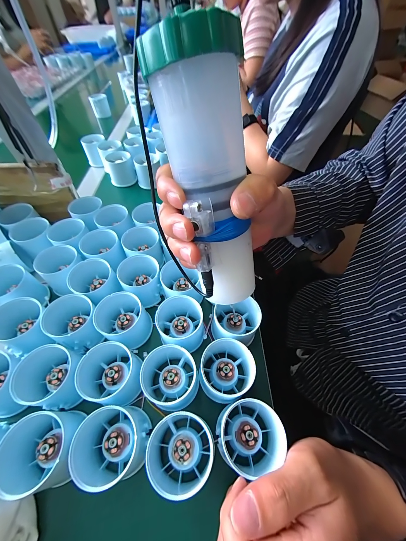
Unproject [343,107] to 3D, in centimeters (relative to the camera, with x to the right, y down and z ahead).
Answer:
(29.0, -33.8, 43.7)

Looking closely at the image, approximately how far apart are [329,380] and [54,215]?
55.8cm

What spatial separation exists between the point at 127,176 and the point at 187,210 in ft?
1.244

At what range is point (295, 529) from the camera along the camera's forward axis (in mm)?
124

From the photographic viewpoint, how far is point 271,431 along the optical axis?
19.9cm

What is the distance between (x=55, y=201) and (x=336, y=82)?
0.542 metres

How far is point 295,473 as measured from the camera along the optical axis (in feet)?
0.453

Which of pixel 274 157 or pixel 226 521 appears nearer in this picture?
pixel 226 521

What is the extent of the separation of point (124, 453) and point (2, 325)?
19.1cm

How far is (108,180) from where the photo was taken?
1.699ft

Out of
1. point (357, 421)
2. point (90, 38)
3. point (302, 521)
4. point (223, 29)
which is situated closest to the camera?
point (223, 29)

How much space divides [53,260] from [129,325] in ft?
0.494

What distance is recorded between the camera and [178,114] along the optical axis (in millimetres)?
121

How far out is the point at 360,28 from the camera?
370 mm

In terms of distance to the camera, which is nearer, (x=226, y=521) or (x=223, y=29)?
(x=223, y=29)

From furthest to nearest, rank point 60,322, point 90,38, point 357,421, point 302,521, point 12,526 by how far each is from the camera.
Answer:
1. point 90,38
2. point 357,421
3. point 60,322
4. point 12,526
5. point 302,521

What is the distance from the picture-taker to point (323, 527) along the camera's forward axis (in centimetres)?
12.3

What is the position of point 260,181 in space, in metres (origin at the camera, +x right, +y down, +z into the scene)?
(0.038, -0.059, 0.141)

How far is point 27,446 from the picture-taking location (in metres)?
0.193

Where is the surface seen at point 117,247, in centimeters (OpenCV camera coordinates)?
(-11.9, -3.2, 29.3)

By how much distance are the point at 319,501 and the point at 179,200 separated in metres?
0.213

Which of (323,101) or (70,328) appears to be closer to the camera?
(70,328)

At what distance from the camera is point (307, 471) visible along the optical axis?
5.44 inches
